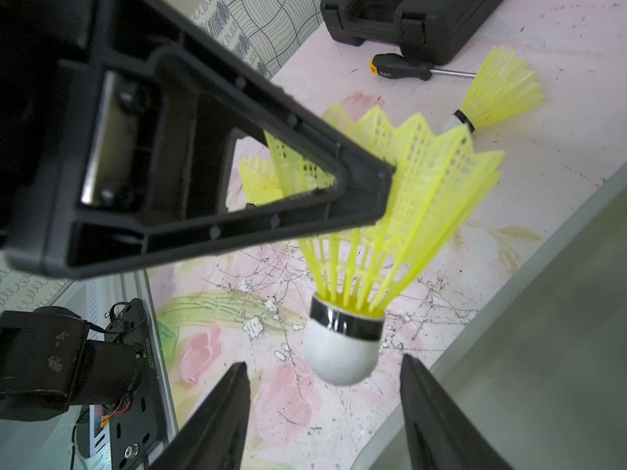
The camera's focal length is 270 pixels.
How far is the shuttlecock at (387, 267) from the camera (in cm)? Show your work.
Physical span ≈ 7.7 cm
Edges: (366, 376), (417, 115)
Span in pixels = √((417 - 366)² + (376 - 115)²) = 266 px
Depth = focal length · physical span / span in pixels = 270 · 7.7 / 266 = 7.8 cm
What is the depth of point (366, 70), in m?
0.41
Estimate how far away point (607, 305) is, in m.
0.18
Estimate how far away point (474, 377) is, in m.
0.19
